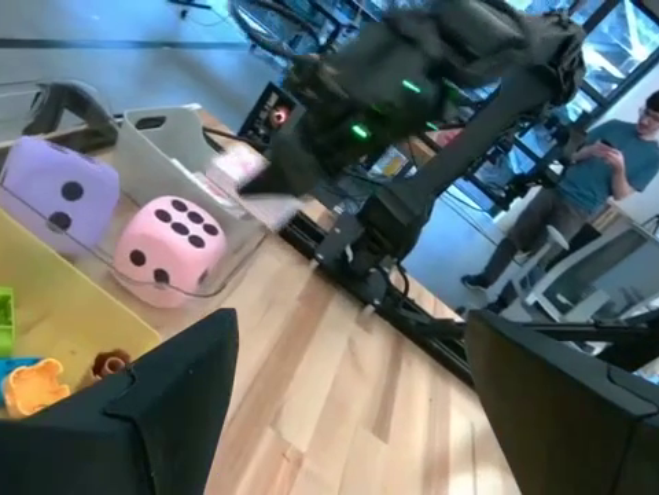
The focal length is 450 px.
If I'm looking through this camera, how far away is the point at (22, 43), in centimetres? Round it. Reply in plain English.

The z-distance from the camera to the point at (22, 43) is 206cm.

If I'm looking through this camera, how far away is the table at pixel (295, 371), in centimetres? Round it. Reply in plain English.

The z-distance from the camera to the table at pixel (295, 371) is 49cm.

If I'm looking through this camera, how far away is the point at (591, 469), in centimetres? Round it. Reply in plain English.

The z-distance from the camera to the point at (591, 469) is 7cm.

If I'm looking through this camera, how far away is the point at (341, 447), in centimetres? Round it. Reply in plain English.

The z-distance from the camera to the point at (341, 447) is 45cm.

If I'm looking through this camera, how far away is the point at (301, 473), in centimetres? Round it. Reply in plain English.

The z-distance from the camera to the point at (301, 473) is 40cm.

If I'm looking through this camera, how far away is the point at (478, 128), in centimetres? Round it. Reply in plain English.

The z-distance from the camera to the point at (478, 128) is 59cm.

